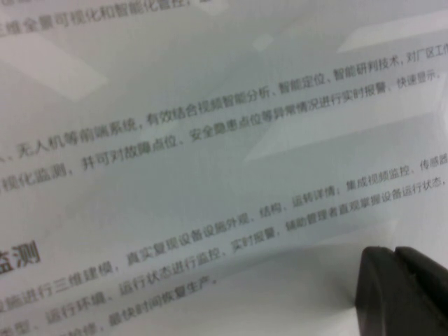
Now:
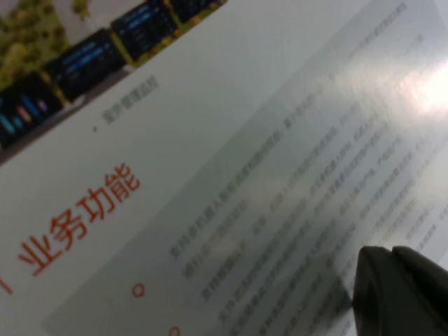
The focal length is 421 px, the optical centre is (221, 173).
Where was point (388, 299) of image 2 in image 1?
on the gripper
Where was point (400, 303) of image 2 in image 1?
on the gripper
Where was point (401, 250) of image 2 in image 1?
on the gripper
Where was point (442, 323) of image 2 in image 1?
on the gripper
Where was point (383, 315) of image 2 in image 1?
on the gripper
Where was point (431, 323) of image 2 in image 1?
on the gripper
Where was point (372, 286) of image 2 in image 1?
on the gripper
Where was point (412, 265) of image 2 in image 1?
on the gripper
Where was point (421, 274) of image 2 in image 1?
on the gripper
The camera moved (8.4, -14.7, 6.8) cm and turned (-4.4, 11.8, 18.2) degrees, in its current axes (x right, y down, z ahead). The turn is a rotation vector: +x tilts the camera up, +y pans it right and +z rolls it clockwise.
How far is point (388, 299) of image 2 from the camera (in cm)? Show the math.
Same point in image 1: it moves with the camera, so can't triangulate
Depth ≈ 8.4 cm
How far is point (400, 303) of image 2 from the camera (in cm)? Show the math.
Same point in image 1: it moves with the camera, so can't triangulate
Depth ≈ 8.2 cm
